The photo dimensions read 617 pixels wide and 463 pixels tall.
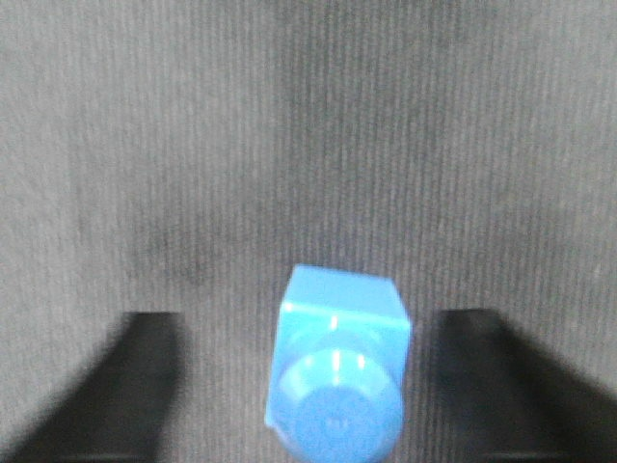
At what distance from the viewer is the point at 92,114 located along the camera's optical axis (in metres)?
0.14

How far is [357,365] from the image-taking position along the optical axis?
3.75 inches

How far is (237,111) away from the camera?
13.9cm

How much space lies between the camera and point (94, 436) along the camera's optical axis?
74mm

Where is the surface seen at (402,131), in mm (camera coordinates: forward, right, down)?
(137, 28, -25)

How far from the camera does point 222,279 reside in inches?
5.73

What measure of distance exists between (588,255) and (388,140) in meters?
0.07

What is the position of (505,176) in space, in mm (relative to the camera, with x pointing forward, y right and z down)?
(137, 57, -12)

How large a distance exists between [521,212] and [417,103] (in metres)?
0.04

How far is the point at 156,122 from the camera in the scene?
14.1cm

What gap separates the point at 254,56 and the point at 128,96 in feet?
0.13

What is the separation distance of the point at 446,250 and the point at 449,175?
2.2 cm

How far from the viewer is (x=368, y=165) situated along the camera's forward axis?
0.14 meters

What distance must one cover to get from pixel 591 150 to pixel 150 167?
4.94 inches

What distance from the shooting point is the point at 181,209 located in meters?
0.14

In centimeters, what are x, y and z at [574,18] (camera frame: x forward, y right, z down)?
(13.1, 7.2, -5.4)

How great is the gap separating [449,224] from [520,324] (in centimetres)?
3.5

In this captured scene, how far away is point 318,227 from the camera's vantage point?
141 mm
